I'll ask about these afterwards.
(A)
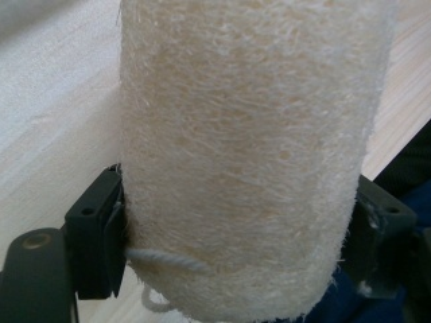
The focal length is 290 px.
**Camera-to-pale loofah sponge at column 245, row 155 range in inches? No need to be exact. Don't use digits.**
Two inches.

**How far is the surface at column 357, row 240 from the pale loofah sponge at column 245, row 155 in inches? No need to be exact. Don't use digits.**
Two inches.

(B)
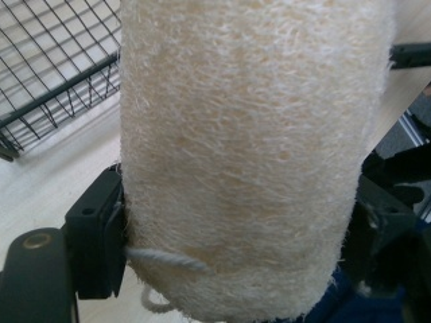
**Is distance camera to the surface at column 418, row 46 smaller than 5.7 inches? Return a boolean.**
False

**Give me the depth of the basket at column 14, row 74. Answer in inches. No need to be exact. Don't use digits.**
Eight inches.

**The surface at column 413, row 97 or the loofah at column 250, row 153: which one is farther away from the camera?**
The surface at column 413, row 97.

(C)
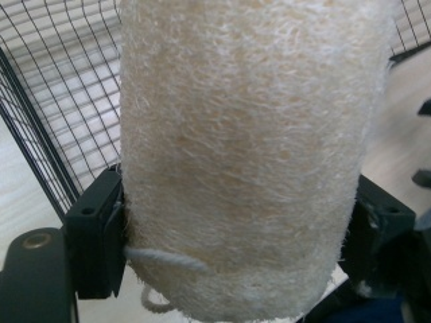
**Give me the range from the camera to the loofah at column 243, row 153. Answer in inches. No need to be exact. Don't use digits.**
Two inches.

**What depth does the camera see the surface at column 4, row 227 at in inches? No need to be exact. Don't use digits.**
Eight inches.

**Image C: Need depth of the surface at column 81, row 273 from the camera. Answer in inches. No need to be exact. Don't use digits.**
Three inches.

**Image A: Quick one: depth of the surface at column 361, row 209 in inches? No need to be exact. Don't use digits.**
Three inches.

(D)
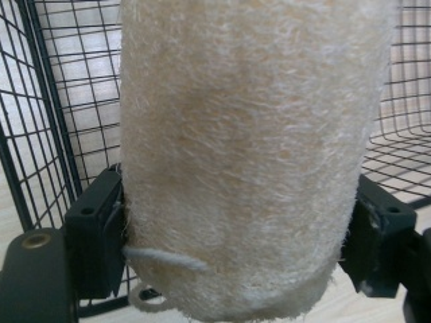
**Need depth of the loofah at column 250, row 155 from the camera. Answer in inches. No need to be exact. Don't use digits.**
Two inches.

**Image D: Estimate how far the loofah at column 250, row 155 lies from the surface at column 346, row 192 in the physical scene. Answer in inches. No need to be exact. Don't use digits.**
One inch.

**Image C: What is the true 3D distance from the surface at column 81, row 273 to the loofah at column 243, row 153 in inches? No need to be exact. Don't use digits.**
Two inches.

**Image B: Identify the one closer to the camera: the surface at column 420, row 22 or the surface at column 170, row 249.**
The surface at column 170, row 249.

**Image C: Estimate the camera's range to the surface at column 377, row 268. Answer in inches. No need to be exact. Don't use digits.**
Three inches.

